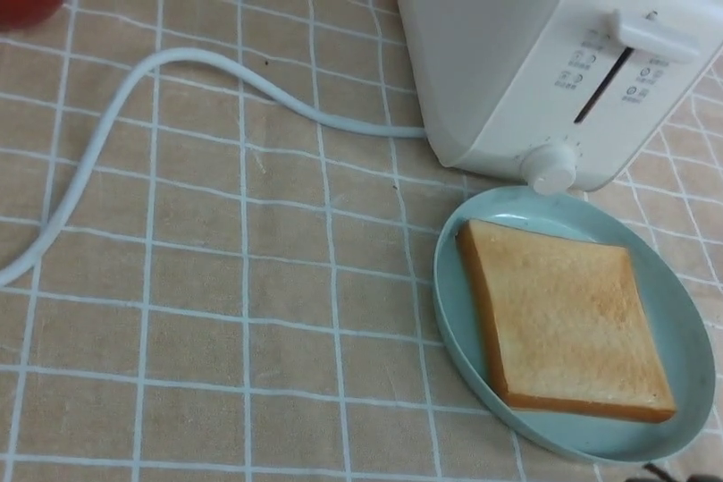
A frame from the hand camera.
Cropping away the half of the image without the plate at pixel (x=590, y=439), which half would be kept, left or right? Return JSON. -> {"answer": "right"}
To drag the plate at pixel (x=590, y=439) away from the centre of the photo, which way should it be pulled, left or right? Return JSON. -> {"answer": "right"}
